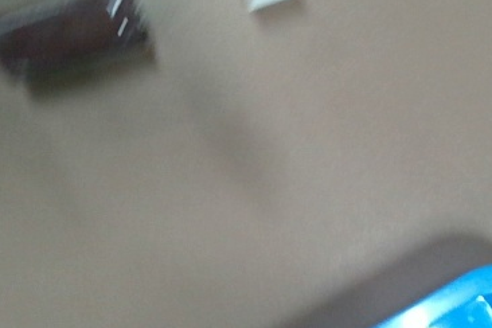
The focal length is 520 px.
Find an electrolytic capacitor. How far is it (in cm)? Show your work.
Position in the image: (67, 32)
Edge pixels: (57, 1), (75, 67)
Apparent size = sqrt((75 - 57)^2 + (67 - 1)^2) = 68 px
True size ≈ 2.7 cm
Depth = focal length * true size / apparent size = 520 * 2.7 / 68 = 20.6 cm
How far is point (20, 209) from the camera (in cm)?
24.5
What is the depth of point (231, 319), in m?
0.265
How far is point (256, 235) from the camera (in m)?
0.262
